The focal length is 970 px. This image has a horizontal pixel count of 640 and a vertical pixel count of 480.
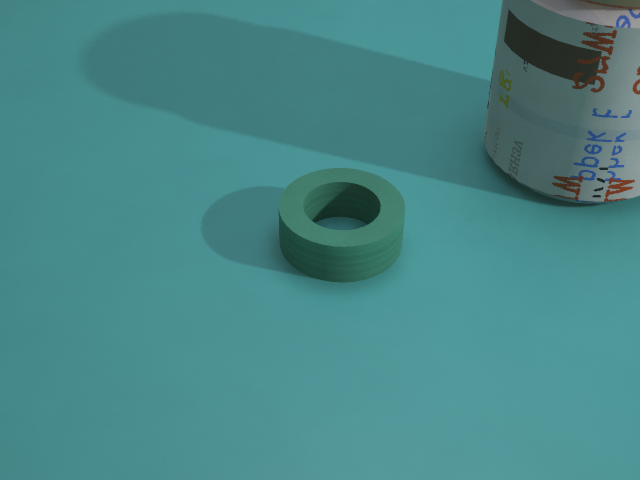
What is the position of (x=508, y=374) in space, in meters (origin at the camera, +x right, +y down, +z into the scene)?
(0.069, 0.049, 0.353)

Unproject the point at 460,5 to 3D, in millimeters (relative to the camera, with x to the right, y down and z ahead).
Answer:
(84, -139, 574)

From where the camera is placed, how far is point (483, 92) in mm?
501

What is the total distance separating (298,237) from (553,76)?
0.402 ft

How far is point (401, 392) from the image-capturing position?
346mm

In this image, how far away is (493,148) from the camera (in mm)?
442

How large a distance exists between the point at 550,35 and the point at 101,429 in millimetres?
228

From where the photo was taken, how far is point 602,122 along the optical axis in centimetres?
39.6

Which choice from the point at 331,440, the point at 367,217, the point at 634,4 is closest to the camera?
the point at 331,440

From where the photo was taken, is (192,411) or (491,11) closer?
(192,411)

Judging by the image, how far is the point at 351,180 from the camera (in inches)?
16.15

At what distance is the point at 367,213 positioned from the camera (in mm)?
414

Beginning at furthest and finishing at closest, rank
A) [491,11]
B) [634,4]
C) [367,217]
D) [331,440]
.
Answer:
[491,11] → [367,217] → [634,4] → [331,440]

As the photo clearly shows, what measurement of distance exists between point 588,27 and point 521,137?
6.2cm

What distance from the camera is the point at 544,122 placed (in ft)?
1.33

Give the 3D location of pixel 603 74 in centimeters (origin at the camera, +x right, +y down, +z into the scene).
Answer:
(11.2, -6.5, 38.2)

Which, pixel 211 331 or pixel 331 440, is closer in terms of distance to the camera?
pixel 331 440

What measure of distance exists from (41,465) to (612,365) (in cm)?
20.6

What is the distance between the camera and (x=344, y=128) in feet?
1.55

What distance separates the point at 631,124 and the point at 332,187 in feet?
0.41

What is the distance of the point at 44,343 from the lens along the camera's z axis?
1.190 feet

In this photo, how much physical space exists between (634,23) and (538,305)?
0.11 meters

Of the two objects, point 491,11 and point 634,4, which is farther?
point 491,11
